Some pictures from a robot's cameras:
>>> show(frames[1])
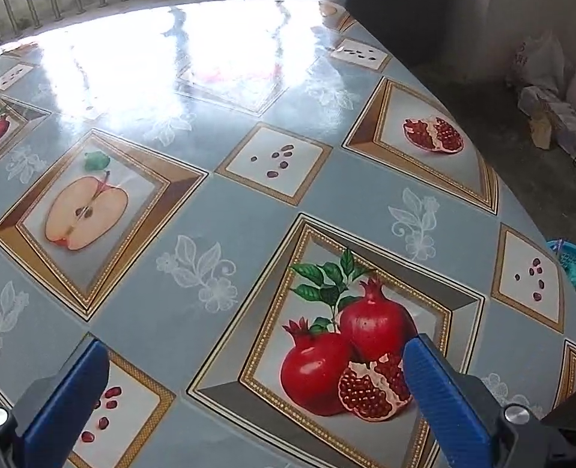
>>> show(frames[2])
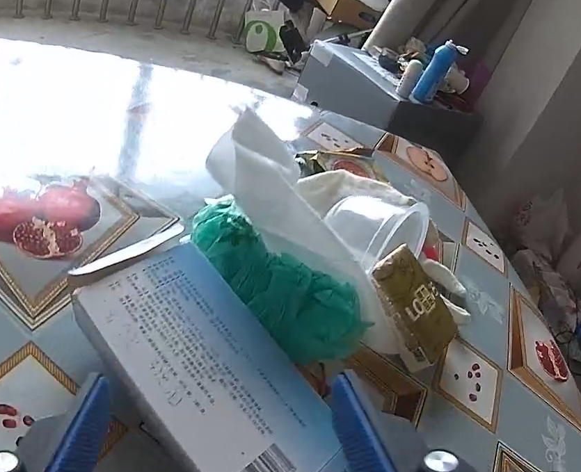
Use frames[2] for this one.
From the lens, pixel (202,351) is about 7 inches away.
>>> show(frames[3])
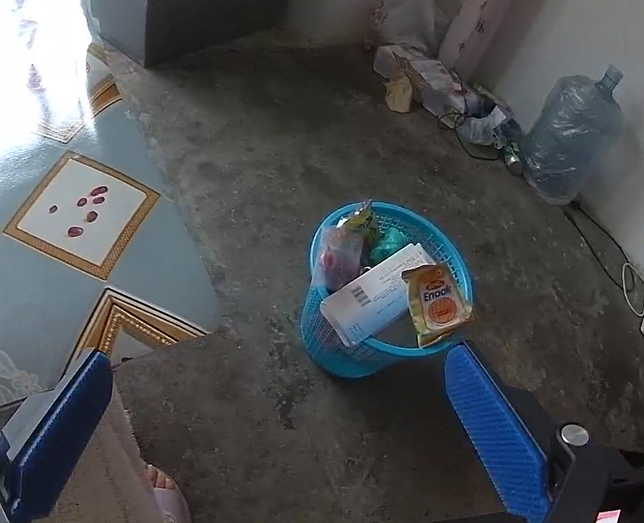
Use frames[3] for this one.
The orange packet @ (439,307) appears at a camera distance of 22 inches.
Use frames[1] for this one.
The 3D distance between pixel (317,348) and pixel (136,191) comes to 7 inches.
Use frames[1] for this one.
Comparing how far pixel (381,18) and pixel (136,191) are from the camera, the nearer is pixel (136,191).
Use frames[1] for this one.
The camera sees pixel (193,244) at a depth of 9 inches.
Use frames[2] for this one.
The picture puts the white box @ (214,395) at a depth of 7 inches.
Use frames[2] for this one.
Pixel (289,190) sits 9 inches from the camera.
